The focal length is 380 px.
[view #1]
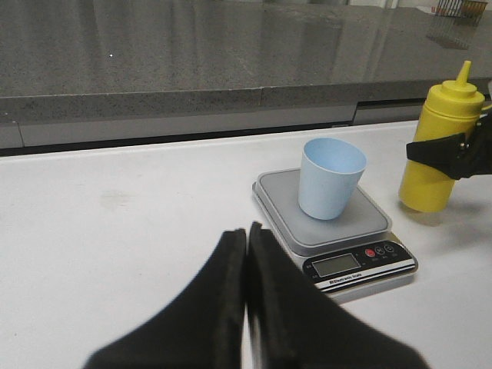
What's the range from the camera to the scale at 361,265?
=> 0.438 m
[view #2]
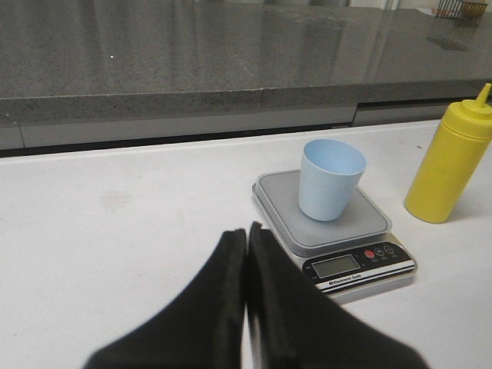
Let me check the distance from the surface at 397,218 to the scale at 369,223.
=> 0.092 m
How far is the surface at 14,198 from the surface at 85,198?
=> 0.089 m
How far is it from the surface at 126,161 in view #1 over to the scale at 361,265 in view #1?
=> 0.376 m
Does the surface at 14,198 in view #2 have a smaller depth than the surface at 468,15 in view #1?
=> yes
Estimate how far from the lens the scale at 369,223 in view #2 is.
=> 0.478 m
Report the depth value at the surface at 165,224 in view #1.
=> 0.490 m
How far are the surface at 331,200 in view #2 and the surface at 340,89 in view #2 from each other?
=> 0.317 m
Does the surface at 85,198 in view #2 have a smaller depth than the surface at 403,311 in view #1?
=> no
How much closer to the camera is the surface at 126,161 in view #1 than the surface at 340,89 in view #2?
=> 0.103 m
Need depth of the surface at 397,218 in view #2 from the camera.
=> 0.546 m
